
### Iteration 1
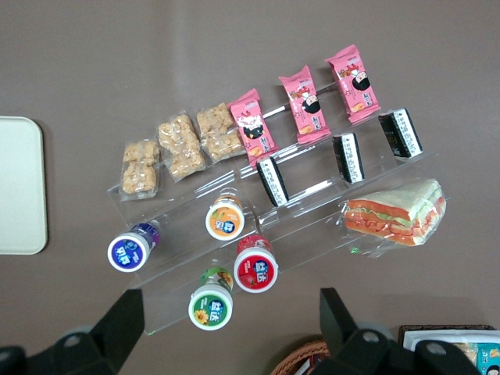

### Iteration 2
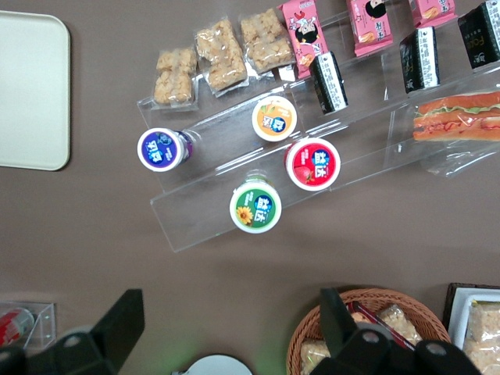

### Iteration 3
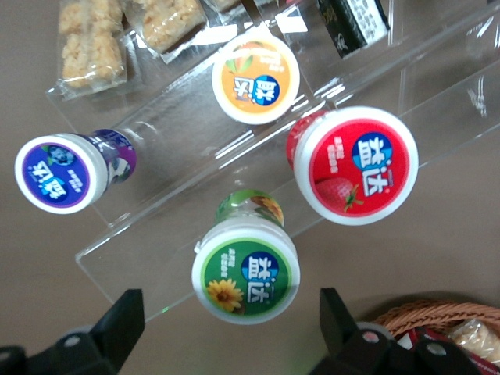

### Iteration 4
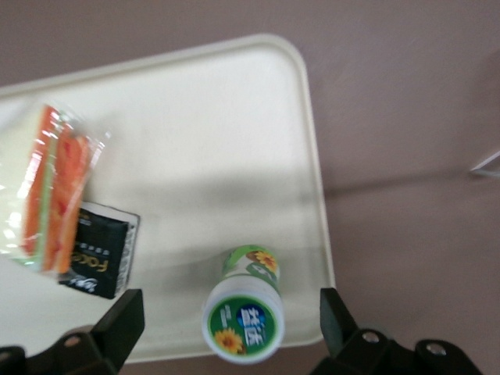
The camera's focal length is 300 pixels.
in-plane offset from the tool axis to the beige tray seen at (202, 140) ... Left 3cm, up 8cm.
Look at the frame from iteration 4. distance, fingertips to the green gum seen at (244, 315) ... 4cm.
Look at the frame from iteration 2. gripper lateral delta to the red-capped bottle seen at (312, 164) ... Right 7cm.
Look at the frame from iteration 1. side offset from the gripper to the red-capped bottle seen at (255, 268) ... Right 1cm.
